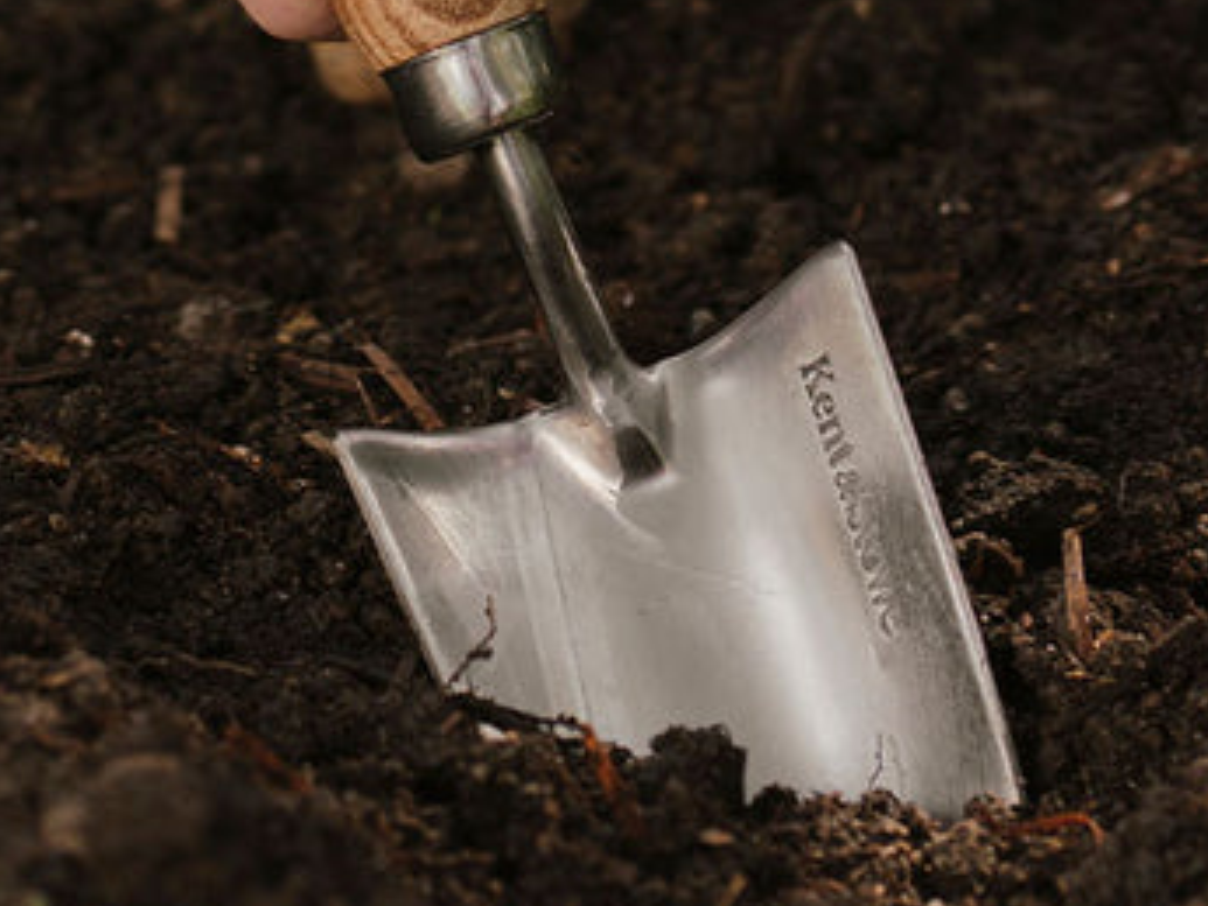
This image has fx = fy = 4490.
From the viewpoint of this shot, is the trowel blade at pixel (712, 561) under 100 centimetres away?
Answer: yes
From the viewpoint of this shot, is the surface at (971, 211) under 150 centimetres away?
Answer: yes
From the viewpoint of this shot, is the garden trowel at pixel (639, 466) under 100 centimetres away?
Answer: yes
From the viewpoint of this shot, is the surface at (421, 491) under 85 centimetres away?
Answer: yes
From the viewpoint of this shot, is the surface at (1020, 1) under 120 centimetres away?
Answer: yes
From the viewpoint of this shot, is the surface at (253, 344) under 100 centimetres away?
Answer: yes
